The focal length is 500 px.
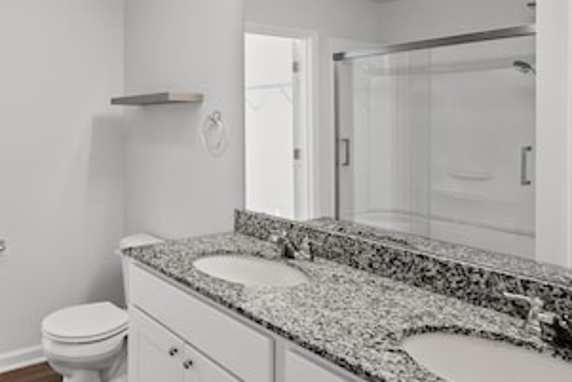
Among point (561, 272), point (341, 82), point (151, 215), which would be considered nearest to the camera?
point (561, 272)

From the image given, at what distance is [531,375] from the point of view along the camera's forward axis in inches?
49.4

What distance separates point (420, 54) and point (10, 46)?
2023mm

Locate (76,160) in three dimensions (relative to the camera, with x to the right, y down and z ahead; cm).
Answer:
(-121, -17, 269)

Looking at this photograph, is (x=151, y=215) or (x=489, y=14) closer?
(x=489, y=14)

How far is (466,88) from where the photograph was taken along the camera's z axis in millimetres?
1490

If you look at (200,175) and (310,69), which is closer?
(310,69)

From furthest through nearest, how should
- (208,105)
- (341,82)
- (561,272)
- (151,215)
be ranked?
(151,215) → (208,105) → (341,82) → (561,272)

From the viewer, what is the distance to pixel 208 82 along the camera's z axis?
2.29 metres

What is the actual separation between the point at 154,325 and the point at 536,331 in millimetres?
1034

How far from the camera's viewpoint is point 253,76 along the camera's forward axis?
6.73 ft

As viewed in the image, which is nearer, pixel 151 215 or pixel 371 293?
pixel 371 293

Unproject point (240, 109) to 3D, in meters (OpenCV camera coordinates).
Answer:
(-0.21, -0.36, 2.14)

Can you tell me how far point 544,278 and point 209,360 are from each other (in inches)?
33.4

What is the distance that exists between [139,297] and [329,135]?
34.8 inches

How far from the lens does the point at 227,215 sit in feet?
7.44

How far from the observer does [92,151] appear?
109 inches

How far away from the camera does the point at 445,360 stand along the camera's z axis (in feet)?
4.25

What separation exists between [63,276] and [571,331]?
2.34m

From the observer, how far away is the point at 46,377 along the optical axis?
2.49 meters

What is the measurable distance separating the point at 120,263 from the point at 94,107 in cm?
96

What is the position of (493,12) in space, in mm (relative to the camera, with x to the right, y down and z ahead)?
(515, -473, 1401)

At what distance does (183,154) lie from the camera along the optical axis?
8.12 ft
